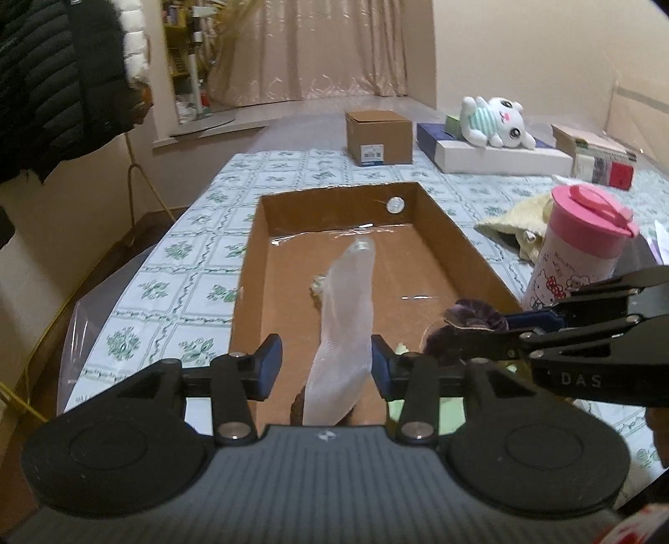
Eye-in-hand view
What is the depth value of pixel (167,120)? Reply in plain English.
Close to 1489mm.
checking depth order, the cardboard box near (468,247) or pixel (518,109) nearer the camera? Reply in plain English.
The cardboard box near (468,247) is closer.
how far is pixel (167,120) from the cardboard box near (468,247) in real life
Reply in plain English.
I'd say 1795mm.
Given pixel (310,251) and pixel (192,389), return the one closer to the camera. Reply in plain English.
Going with pixel (192,389).
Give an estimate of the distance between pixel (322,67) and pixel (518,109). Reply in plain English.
Close to 1686mm.
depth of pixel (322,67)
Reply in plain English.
I'd say 1837mm.
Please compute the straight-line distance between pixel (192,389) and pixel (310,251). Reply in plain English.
About 310mm.
